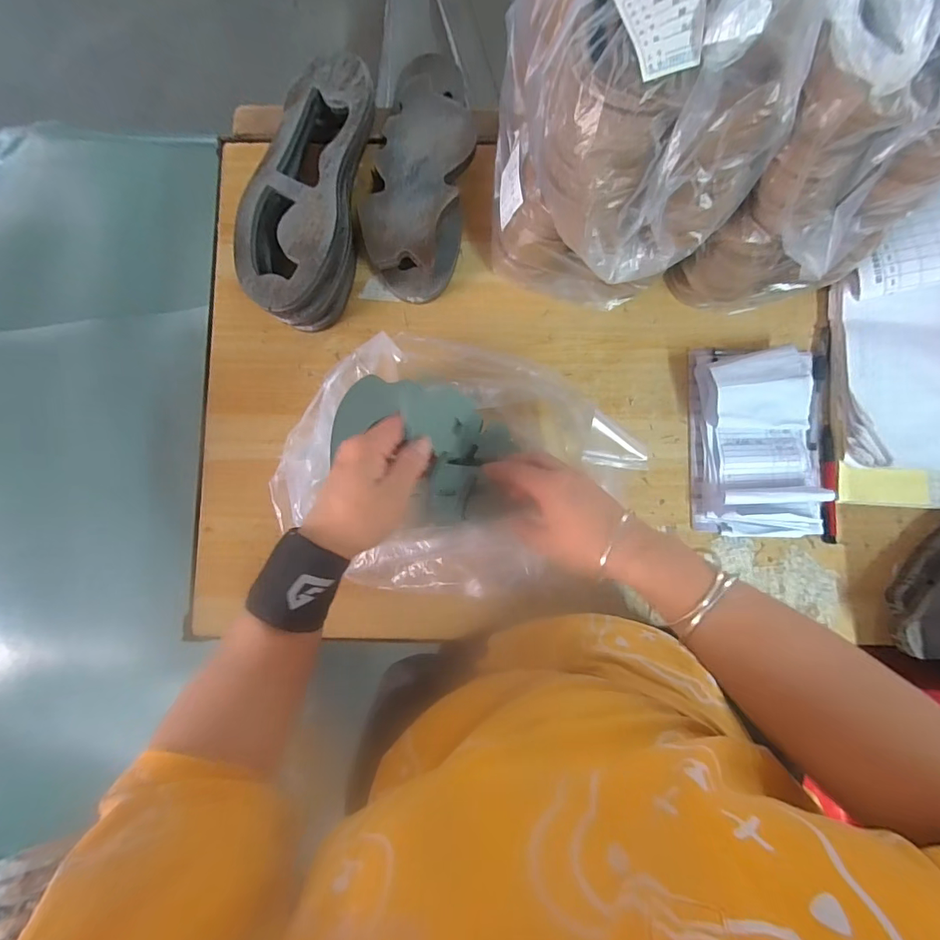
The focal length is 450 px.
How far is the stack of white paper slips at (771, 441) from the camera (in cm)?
50.7
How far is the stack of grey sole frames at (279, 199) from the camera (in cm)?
51.4
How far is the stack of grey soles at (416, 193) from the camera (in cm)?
53.0
